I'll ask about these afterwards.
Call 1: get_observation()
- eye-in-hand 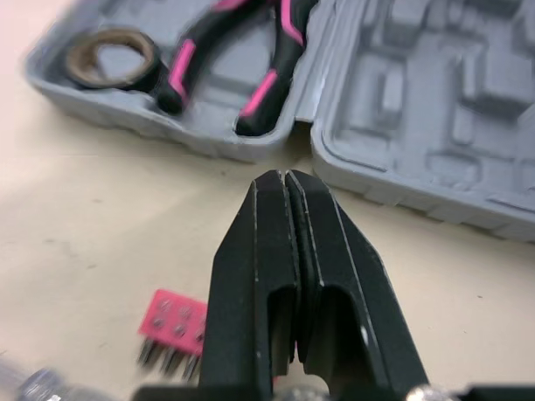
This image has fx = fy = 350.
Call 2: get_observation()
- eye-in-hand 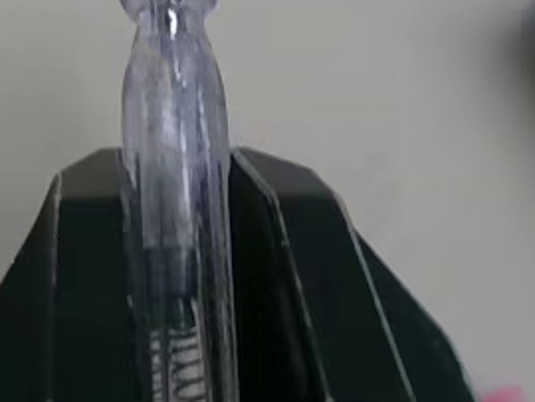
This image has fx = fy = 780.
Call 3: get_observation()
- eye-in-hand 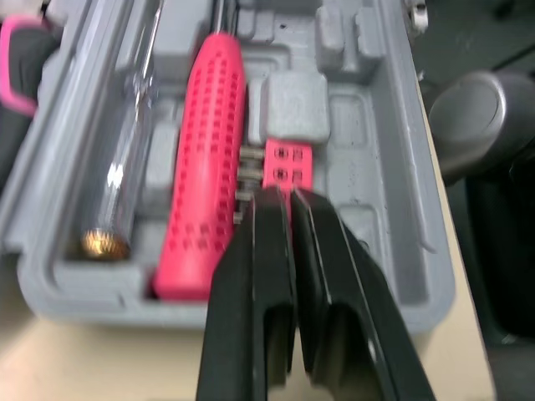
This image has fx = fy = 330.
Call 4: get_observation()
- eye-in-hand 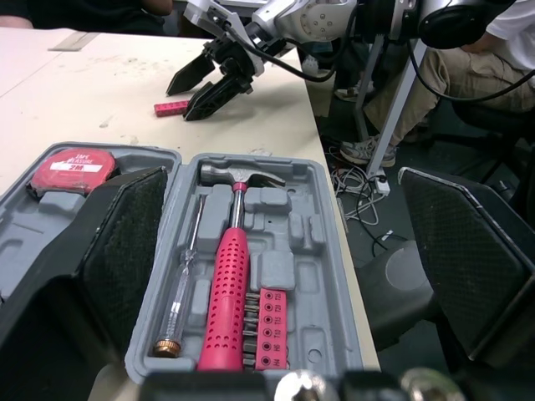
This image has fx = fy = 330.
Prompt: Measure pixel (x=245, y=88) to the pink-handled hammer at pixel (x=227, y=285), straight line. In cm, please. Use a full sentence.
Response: Pixel (x=245, y=88) and the pink-handled hammer at pixel (x=227, y=285) are 26.7 centimetres apart.

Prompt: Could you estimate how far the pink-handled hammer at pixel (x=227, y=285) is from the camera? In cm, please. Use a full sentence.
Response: The camera is separated from the pink-handled hammer at pixel (x=227, y=285) by 20.5 centimetres.

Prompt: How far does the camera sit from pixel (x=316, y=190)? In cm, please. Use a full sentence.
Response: The depth at pixel (x=316, y=190) is 28.2 centimetres.

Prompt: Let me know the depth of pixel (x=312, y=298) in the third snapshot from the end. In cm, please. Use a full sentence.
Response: From the lens, pixel (x=312, y=298) in the third snapshot from the end is about 6.5 centimetres away.

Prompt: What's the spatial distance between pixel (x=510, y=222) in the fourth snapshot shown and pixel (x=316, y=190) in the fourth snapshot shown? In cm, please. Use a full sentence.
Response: Going straight from pixel (x=510, y=222) in the fourth snapshot shown to pixel (x=316, y=190) in the fourth snapshot shown covers 21.9 centimetres.

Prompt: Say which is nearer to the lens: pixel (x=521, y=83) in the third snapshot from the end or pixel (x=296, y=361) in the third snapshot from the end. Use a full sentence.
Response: When pixel (x=521, y=83) in the third snapshot from the end and pixel (x=296, y=361) in the third snapshot from the end are compared by distance to the camera, the closer is pixel (x=296, y=361) in the third snapshot from the end.

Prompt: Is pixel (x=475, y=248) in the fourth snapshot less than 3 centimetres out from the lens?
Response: No.

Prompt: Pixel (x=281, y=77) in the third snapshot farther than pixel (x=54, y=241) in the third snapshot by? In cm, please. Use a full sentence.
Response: Relative to pixel (x=54, y=241) in the third snapshot, pixel (x=281, y=77) in the third snapshot is further back by 2.6 centimetres.

